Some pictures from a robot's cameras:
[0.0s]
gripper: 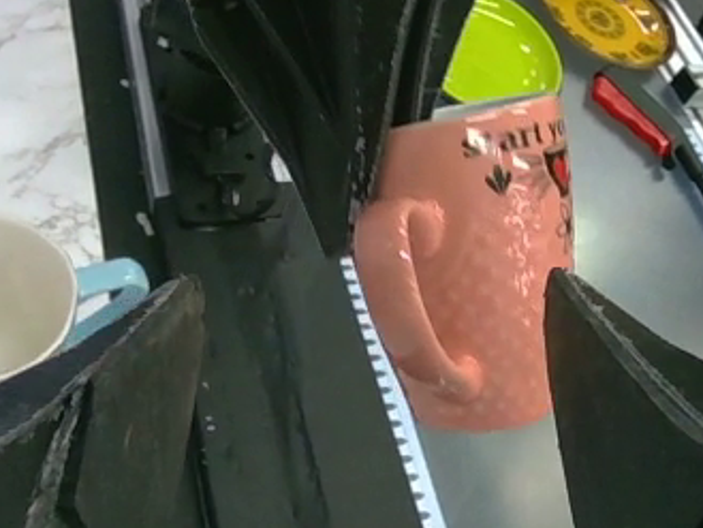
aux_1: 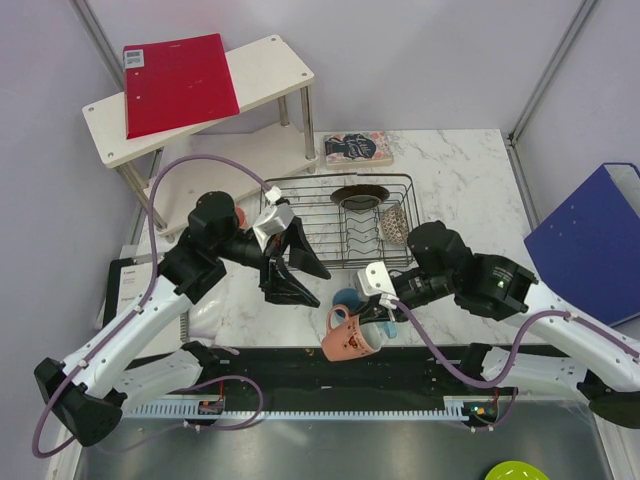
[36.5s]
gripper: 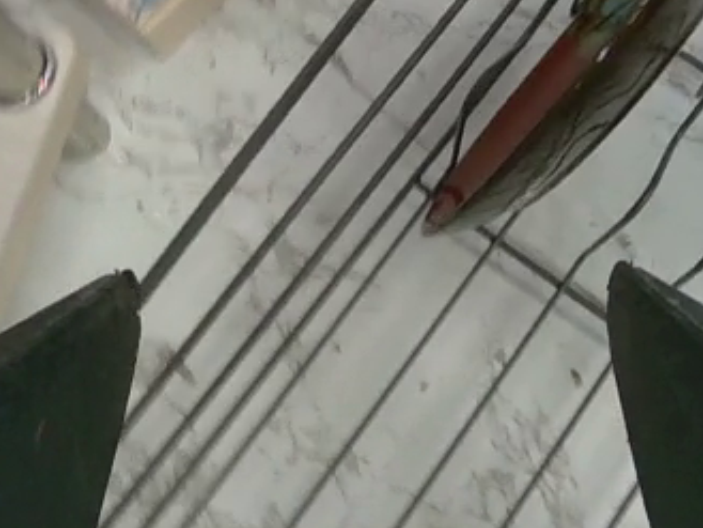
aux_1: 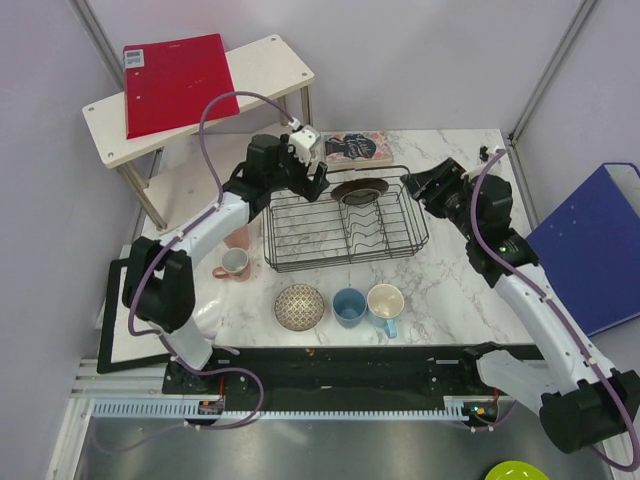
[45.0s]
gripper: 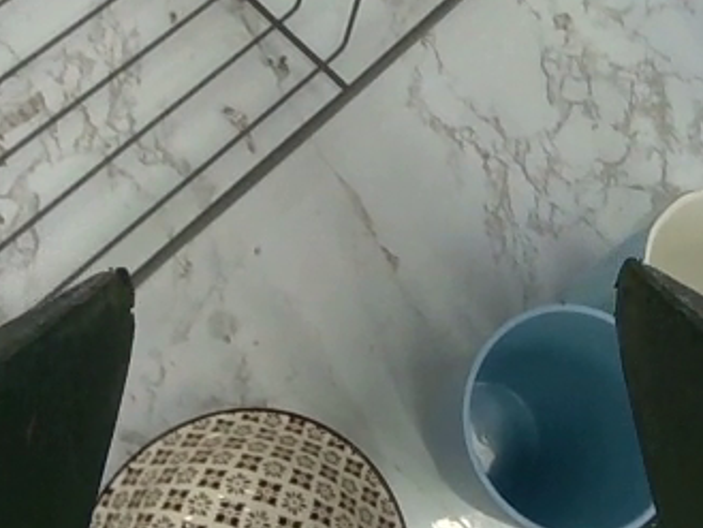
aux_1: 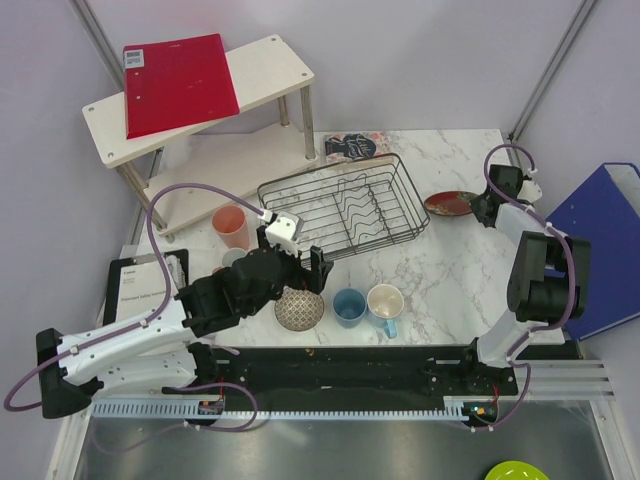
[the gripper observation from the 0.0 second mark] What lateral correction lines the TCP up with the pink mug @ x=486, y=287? right by 2.9 cm
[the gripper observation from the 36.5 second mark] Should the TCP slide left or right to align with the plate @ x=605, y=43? right
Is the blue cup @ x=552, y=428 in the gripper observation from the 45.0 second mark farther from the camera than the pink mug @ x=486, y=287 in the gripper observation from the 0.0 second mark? yes
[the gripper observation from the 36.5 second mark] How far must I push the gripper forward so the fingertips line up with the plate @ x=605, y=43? around 8.0 cm
